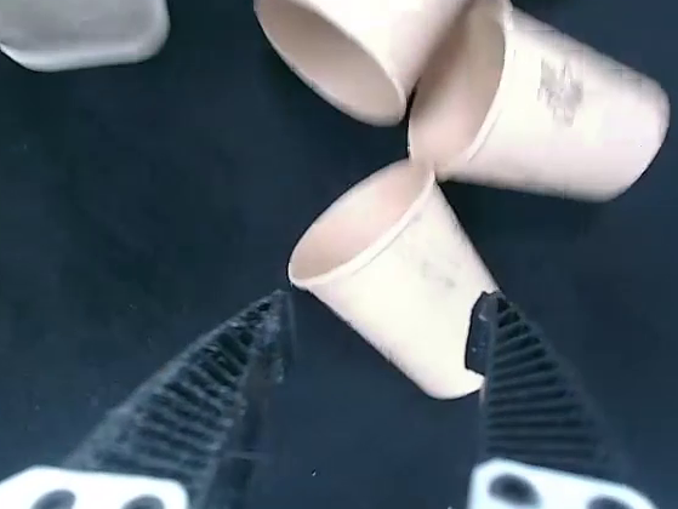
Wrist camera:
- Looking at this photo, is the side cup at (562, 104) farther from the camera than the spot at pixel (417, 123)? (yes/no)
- no
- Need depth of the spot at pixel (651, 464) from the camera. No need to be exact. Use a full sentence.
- The distance between the lens and the spot at pixel (651, 464) is 33 centimeters.
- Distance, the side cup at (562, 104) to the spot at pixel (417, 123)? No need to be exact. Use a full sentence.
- Going straight from the side cup at (562, 104) to the spot at pixel (417, 123) covers 7 centimeters.
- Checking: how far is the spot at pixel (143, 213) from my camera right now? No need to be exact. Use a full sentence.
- The distance from the camera to the spot at pixel (143, 213) is 26 centimeters.
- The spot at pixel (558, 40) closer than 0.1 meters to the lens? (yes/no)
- no
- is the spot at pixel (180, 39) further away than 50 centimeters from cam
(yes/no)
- no
